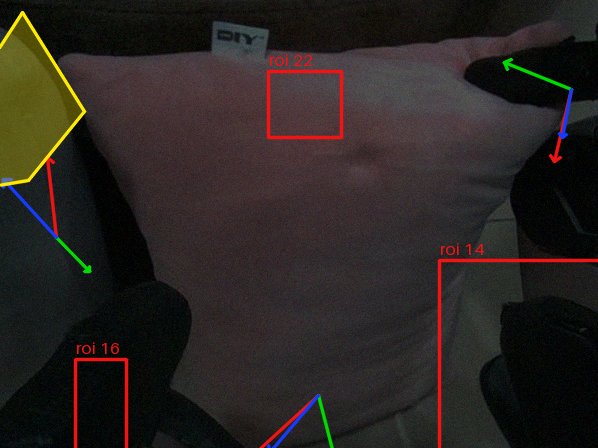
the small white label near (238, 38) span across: 0.017 metres.
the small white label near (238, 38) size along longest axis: 0.031 metres.
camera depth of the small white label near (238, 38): 0.278 metres.
